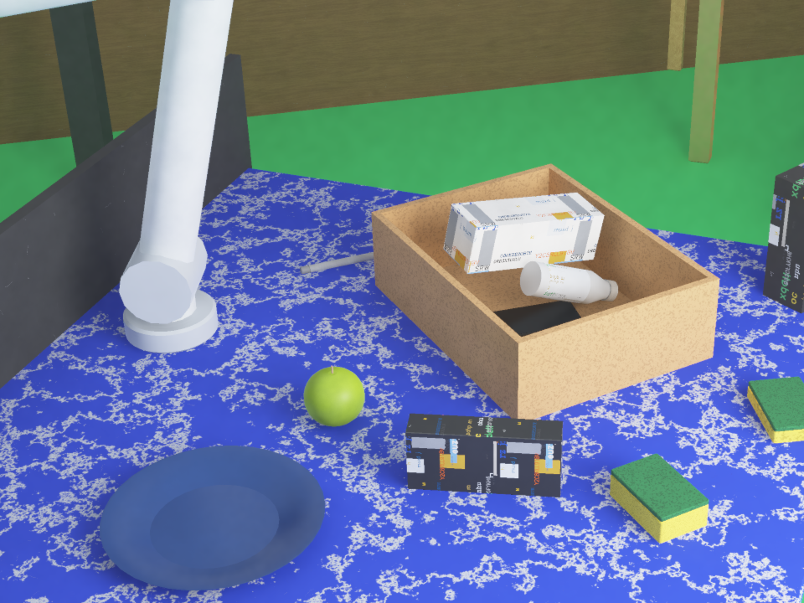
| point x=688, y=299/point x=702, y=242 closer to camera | point x=688, y=299 |
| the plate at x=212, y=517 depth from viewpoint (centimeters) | 163 |
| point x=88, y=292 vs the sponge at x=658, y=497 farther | point x=88, y=292 |
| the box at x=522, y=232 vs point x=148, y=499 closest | point x=148, y=499 |
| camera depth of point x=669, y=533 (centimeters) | 156 |
